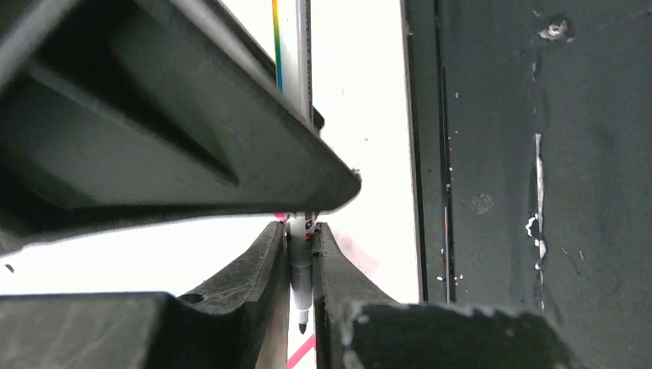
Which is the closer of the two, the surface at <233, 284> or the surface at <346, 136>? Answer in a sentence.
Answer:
The surface at <233, 284> is nearer.
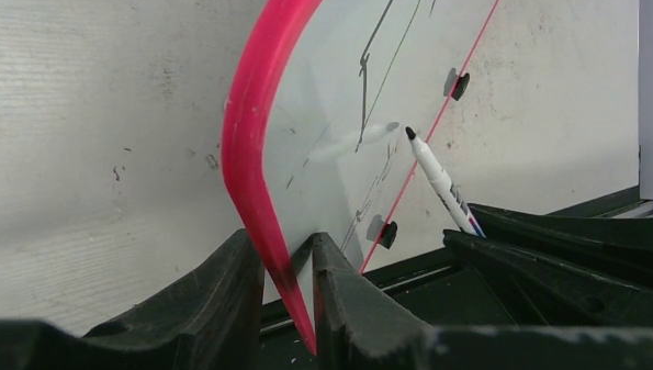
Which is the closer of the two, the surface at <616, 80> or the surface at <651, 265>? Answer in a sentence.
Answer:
The surface at <651, 265> is nearer.
